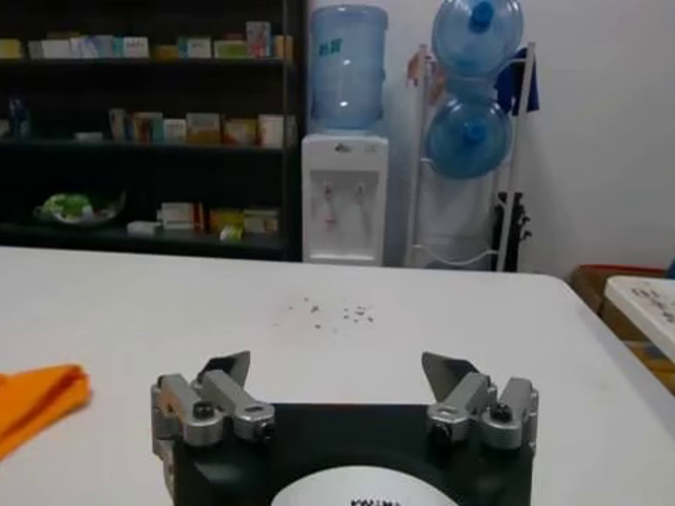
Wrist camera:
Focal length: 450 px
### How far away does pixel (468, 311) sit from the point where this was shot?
0.55 meters

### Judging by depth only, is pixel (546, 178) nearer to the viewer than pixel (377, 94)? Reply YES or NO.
NO

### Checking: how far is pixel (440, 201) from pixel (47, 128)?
1.81 meters

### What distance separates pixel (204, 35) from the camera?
1.81 meters

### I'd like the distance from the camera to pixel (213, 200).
2.01 meters

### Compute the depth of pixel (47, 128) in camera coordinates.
2.00 meters

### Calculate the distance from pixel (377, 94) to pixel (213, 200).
0.88 meters

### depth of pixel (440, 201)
1.94 meters

